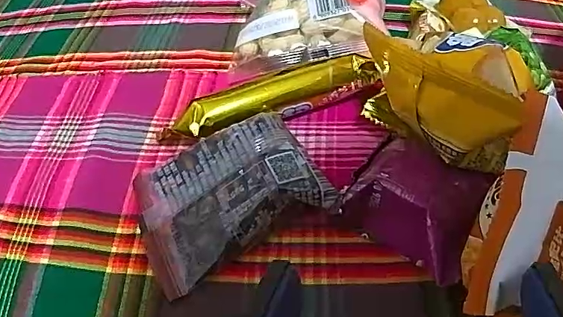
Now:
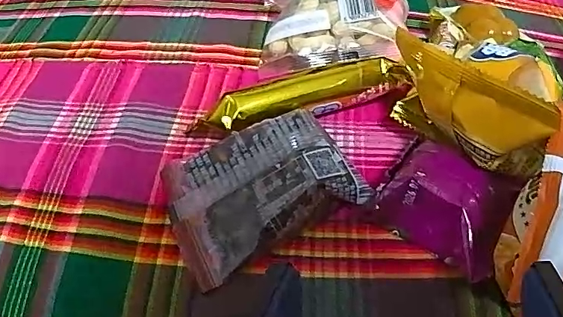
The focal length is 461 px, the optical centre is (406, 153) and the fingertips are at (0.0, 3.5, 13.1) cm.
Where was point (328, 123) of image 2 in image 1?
[300, 124]
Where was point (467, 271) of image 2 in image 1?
[435, 274]
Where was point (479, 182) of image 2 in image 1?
[448, 181]
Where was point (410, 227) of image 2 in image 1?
[377, 230]
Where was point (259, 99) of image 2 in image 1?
[227, 103]
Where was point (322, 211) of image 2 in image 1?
[286, 216]
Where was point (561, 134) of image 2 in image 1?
[528, 127]
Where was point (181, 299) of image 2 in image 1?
[149, 309]
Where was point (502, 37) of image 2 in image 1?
[486, 25]
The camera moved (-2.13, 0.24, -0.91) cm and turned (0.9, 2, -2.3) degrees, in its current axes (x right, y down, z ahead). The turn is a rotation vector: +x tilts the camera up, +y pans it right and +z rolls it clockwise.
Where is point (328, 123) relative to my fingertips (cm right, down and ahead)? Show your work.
Same point in image 1: (300, 124)
Lens distortion: small
Without the rotation = (300, 124) rotated by (-0.9, -2, 2.3) degrees = (284, 126)
Shift in x = 284 - 328 = -44 px
Pixels from centre = 284 - 406 = -122 px
Depth = (focal length * move right - pixels from centre * move ahead) / shift = (461 * (-2.13) - (-122) * (-0.91)) / (-44) = (-981.93 - 111.02) / (-44) = -1092.95 / (-44) = 24.8 cm
Right of the camera = (x - centre x) * depth / focal length = (328 - 406) * 24.8 / 461 = -4.2 cm
Down from the camera = (y - centre y) * depth / focal length = (123 - 153) * 24.8 / 461 = -1.6 cm
Offset = (right, down, depth) - fingertips = (-4.2, -1.6, 24.8) - (0.0, 3.5, 13.1) = (-4.2, -5.1, 11.7) cm
Between the fingers? no
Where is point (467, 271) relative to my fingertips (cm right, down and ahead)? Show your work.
Same point in image 1: (435, 274)
Lens distortion: small
Without the rotation = (435, 274) rotated by (-0.9, -2, 2.3) degrees = (414, 282)
Shift in x = 414 - 467 = -53 px
Pixels from centre = 414 - 406 = 8 px
Depth = (focal length * move right - pixels from centre * move ahead) / shift = (461 * (-2.13) - 8 * (-0.91)) / (-53) = (-981.93 - (-7.28)) / (-53) = -974.65 / (-53) = 18.4 cm
Right of the camera = (x - centre x) * depth / focal length = (467 - 406) * 18.4 / 461 = 2.4 cm
Down from the camera = (y - centre y) * depth / focal length = (271 - 153) * 18.4 / 461 = 4.7 cm
Offset = (right, down, depth) - fingertips = (2.4, 4.7, 18.4) - (0.0, 3.5, 13.1) = (2.4, 1.2, 5.3) cm
Between the fingers? no
